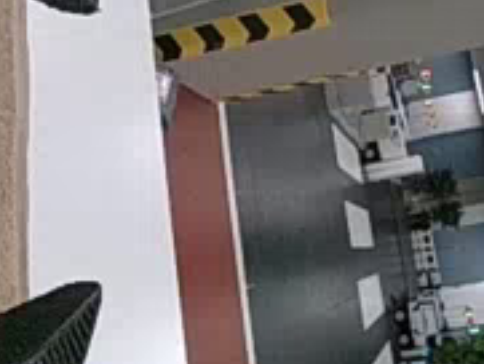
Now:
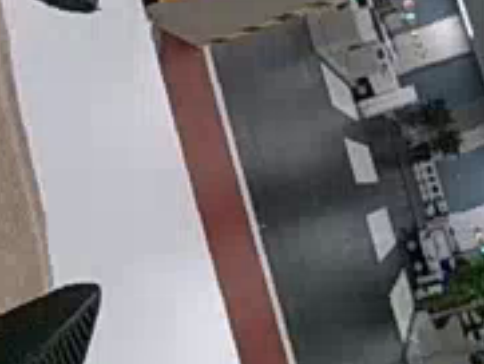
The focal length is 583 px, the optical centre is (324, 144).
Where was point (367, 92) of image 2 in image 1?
[374, 156]
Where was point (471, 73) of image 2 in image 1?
[480, 149]
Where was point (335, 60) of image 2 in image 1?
[347, 121]
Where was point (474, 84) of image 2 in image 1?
[482, 160]
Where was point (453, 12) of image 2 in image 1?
[468, 87]
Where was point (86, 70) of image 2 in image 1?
[95, 200]
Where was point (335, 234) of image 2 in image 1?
[323, 296]
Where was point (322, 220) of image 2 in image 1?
[311, 283]
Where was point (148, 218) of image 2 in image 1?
[131, 343]
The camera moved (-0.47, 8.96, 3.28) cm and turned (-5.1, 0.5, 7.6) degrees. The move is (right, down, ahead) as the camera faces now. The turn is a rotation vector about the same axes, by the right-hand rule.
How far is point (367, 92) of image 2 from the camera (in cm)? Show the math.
Same point in image 1: (374, 156)
Lens distortion: small
Corrected for the turn = (374, 156) rotated by (5.1, -0.5, -7.6) degrees = (367, 98)
Shift in y = 98 - 92 = 6 px, too small to triangulate
Estimated depth ≈ 955.0 cm
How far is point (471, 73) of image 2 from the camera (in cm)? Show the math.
Same point in image 1: (480, 149)
Lens distortion: small
Corrected for the turn = (480, 149) rotated by (5.1, -0.5, -7.6) degrees = (471, 77)
Shift in y = 77 - 73 = 4 px, too small to triangulate
Estimated depth ≈ 1190.6 cm
